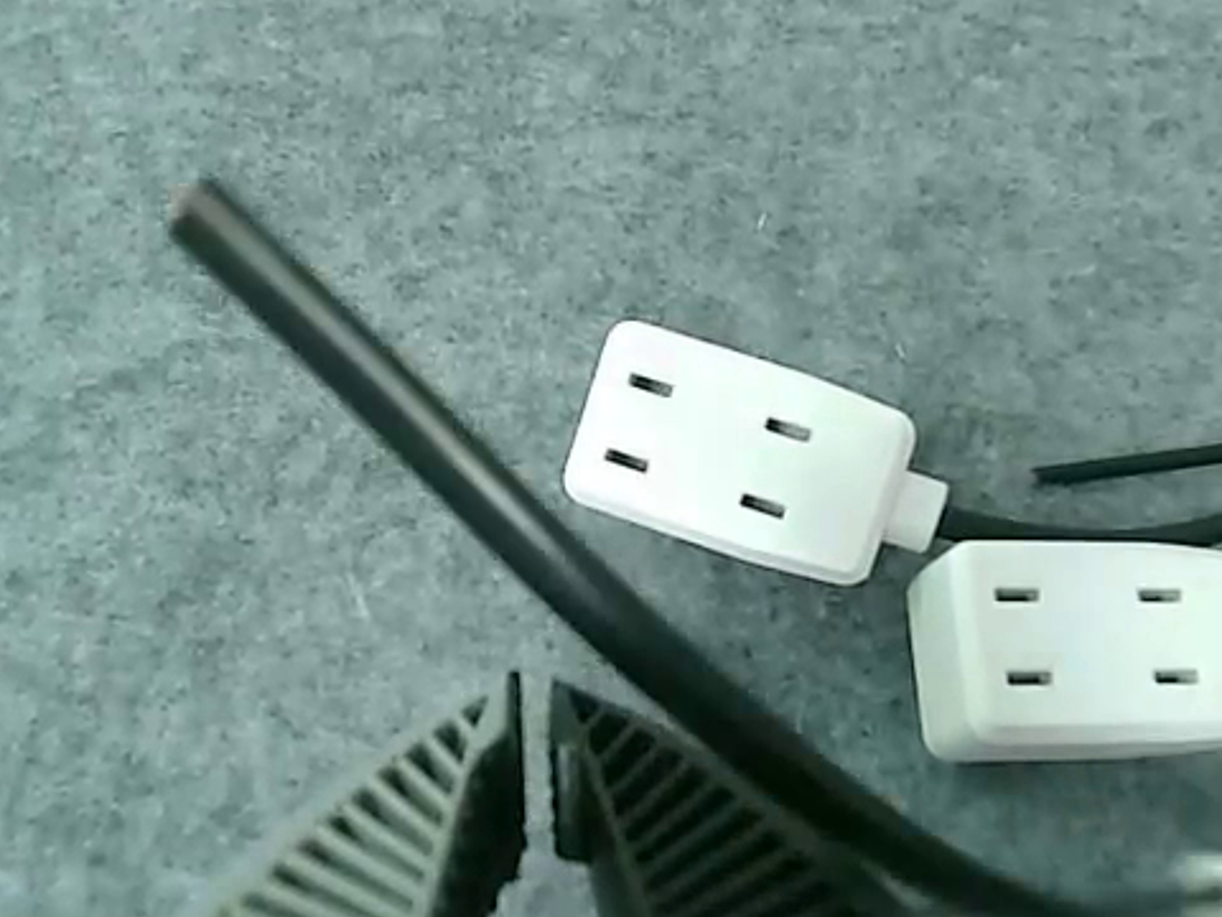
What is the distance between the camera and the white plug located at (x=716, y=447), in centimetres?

approx. 17.2 centimetres

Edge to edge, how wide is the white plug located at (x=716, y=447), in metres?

approx. 0.029 metres

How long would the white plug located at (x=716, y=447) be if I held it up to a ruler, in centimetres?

approx. 5.6 centimetres

